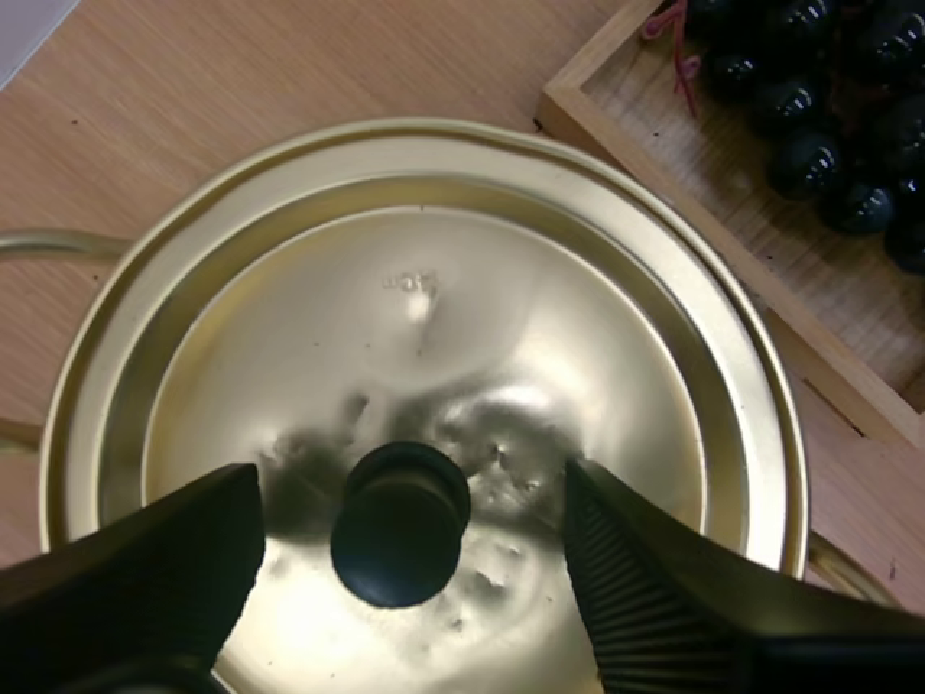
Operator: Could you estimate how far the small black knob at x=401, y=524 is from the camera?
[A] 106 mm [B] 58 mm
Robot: A
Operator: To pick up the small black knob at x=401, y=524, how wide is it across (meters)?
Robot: 0.024 m
